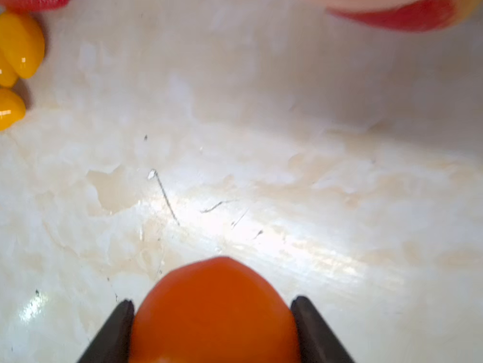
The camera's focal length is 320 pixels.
**What's the distance from the claw tips to the tangerine @ (215, 346)? Give it in millimeters.**
24 mm

